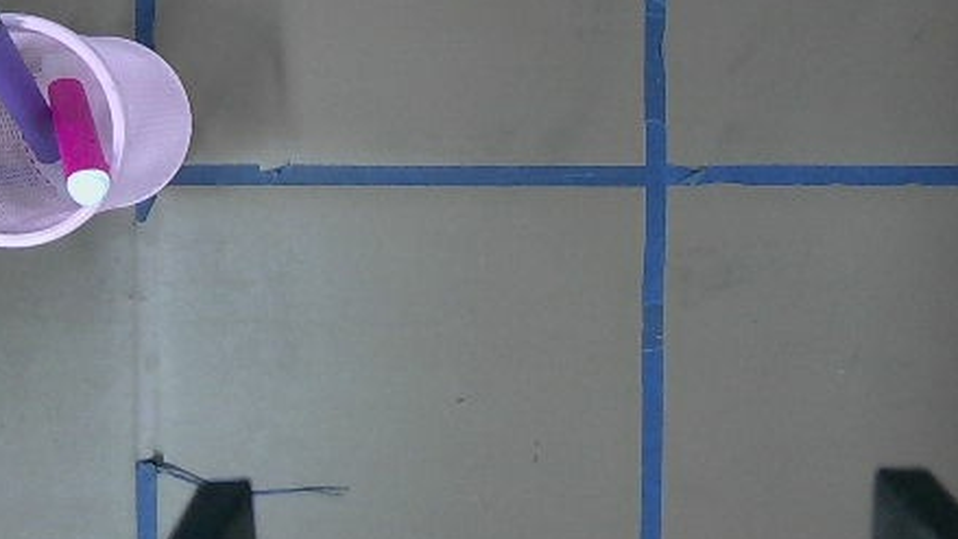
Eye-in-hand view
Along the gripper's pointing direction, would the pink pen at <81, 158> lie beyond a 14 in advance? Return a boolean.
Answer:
False
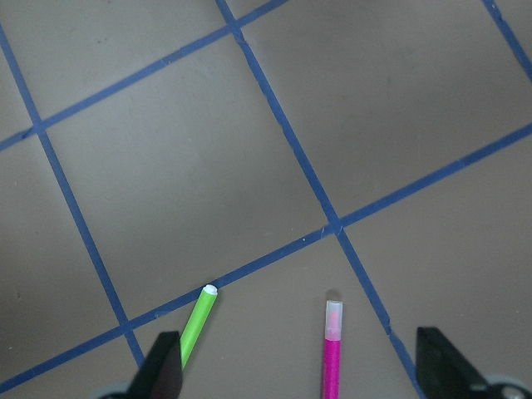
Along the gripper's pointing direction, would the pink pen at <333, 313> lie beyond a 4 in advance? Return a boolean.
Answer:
True
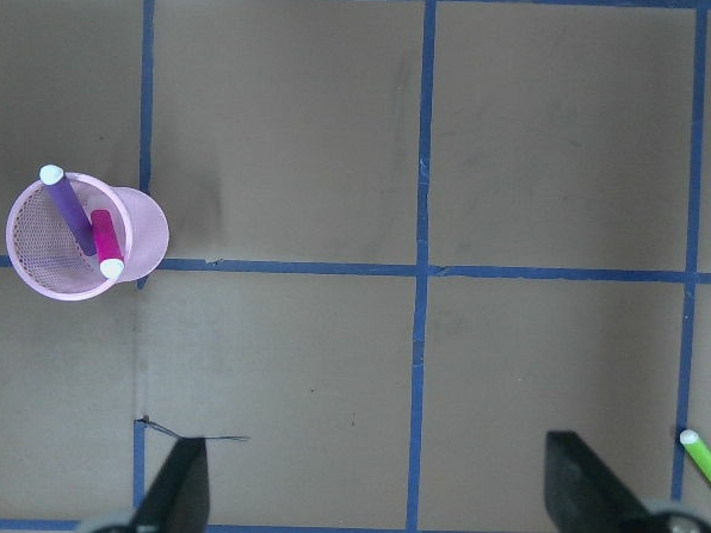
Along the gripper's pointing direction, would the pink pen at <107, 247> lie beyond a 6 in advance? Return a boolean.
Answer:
True
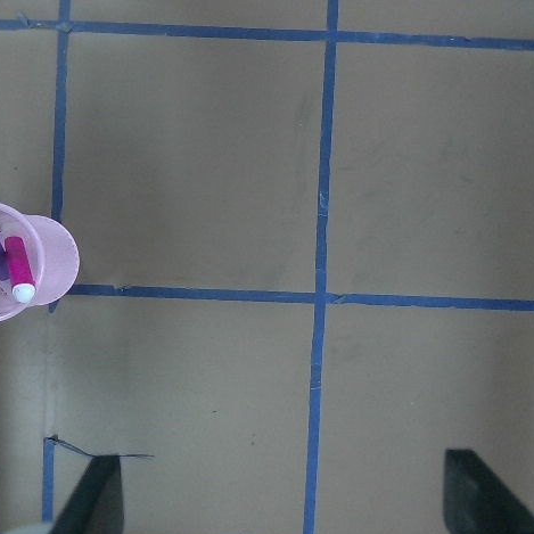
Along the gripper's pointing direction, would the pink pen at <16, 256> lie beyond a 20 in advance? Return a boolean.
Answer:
False
